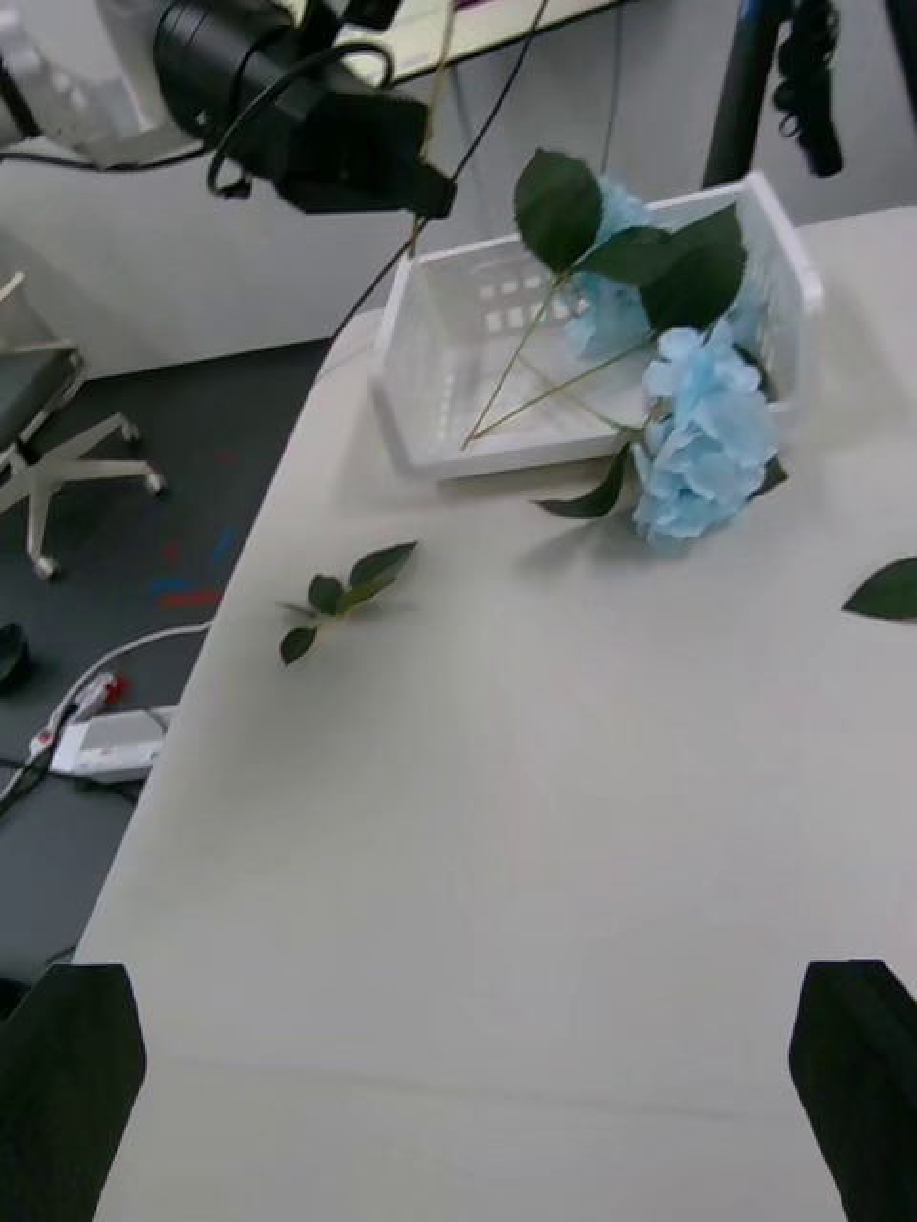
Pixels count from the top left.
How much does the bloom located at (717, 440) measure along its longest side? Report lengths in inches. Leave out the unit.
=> 5.7
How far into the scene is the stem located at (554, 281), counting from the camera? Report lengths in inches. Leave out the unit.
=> 27.9
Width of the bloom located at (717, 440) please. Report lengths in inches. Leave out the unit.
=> 3.7
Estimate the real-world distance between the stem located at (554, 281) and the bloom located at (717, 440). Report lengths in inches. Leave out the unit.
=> 10.7
